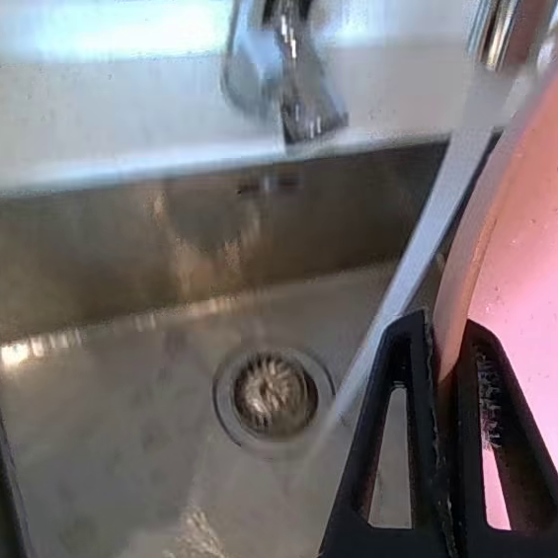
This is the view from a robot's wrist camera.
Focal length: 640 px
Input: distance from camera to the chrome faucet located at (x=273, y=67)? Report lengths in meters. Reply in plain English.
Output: The chrome faucet located at (x=273, y=67) appears at a camera distance of 0.406 meters.
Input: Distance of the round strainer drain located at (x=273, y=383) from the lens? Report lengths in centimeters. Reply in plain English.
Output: The round strainer drain located at (x=273, y=383) is at a depth of 63.6 centimeters.
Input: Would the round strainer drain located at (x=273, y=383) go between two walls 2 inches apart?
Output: no
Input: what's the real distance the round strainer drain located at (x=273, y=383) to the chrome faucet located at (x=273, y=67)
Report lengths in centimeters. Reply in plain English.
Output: The round strainer drain located at (x=273, y=383) and the chrome faucet located at (x=273, y=67) are 31.2 centimeters apart.
